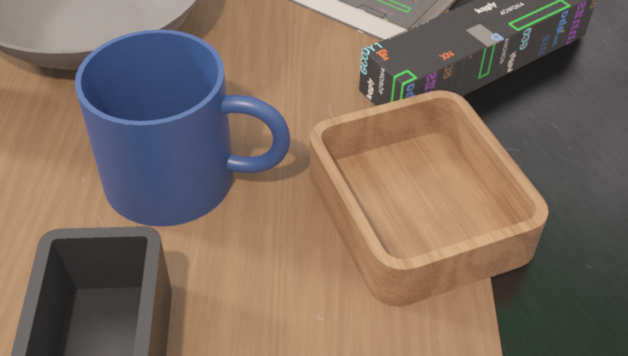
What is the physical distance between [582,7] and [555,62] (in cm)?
4.2

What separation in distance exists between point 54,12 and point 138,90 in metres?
0.161

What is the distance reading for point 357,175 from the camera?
48.0 centimetres

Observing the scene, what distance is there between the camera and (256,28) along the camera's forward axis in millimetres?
584

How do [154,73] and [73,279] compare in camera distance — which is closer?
[73,279]

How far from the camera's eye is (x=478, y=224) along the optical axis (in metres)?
0.454

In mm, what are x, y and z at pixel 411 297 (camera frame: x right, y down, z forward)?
(52, 63, 415)

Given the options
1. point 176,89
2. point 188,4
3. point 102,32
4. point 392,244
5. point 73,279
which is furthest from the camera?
point 102,32

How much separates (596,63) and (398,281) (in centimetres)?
26.5

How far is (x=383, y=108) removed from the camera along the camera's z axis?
476mm

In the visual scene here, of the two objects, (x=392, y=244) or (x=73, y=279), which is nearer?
(x=73, y=279)

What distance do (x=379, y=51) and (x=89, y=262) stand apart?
0.748 feet

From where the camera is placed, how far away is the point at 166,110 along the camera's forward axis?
490mm

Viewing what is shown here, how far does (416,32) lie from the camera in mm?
523

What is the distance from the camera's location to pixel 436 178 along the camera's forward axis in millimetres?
479

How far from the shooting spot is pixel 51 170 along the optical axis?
19.01 inches

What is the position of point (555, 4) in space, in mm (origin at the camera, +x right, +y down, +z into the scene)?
(169, -121, 546)
